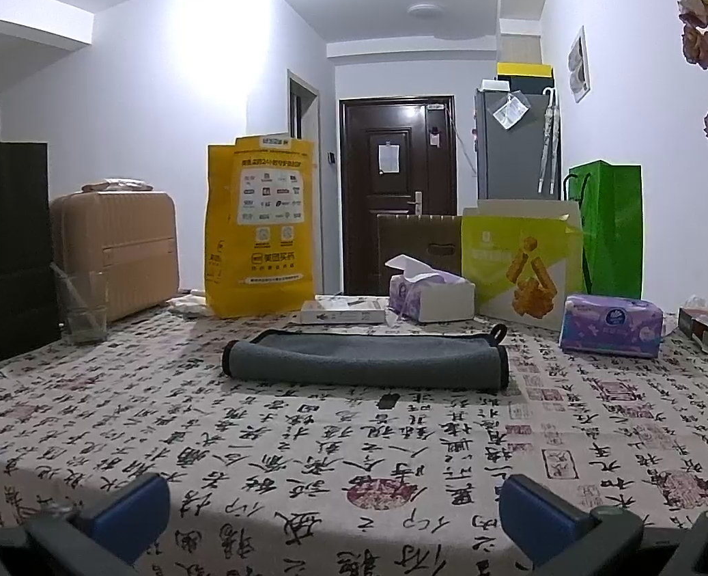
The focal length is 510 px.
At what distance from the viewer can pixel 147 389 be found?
0.49m

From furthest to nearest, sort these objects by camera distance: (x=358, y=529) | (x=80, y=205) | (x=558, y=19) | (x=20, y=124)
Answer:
1. (x=20, y=124)
2. (x=558, y=19)
3. (x=80, y=205)
4. (x=358, y=529)

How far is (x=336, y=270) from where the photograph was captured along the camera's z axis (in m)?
5.27

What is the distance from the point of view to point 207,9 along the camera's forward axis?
307.1 centimetres

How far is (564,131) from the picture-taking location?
2957mm

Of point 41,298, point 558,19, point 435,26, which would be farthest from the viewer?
point 435,26

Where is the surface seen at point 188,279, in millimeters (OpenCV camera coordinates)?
(-1111, -77, 3309)

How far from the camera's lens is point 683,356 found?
0.58 metres

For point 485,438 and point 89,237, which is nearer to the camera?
point 485,438

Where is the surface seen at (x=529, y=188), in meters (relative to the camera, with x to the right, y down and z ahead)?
(1.182, -0.694, 3.264)

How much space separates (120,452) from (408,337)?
1.300ft

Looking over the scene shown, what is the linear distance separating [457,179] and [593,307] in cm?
469.0

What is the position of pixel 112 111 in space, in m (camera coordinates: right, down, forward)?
(-1.734, -1.347, 3.276)

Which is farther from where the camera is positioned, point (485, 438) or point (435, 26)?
point (435, 26)

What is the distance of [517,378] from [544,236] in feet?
0.99

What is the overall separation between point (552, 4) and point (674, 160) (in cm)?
231.8

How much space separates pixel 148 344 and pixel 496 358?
47.9 centimetres

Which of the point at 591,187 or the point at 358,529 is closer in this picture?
the point at 358,529

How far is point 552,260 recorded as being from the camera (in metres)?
0.72

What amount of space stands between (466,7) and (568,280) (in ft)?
12.91

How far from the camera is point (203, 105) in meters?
3.14

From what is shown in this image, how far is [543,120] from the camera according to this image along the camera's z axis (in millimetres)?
3153

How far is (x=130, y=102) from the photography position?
3.24 metres
